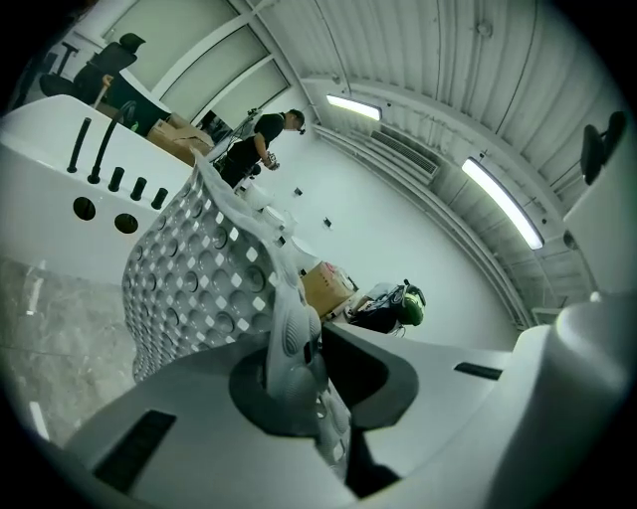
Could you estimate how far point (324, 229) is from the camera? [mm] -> 2883 millimeters
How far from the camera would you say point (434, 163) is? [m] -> 1.590 meters
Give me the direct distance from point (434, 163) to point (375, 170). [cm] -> 124.8 centimeters
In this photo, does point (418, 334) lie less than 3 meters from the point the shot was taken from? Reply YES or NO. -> YES
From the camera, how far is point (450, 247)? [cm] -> 203.4 centimeters
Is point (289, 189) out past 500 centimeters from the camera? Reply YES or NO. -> NO
